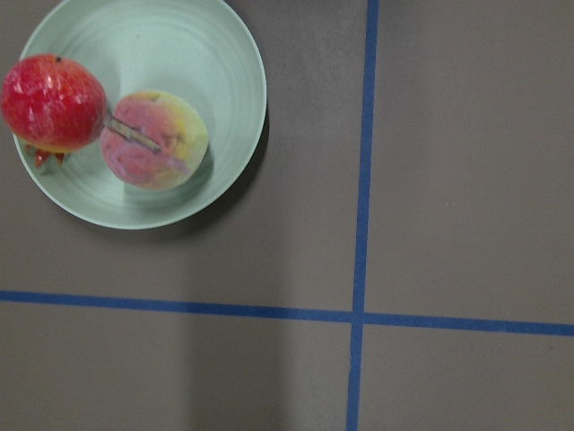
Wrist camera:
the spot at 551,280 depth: 356 mm.
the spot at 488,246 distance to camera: 361 mm.
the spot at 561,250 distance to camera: 357 mm.
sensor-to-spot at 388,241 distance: 367 mm.
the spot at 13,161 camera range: 397 mm.
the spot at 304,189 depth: 374 mm.
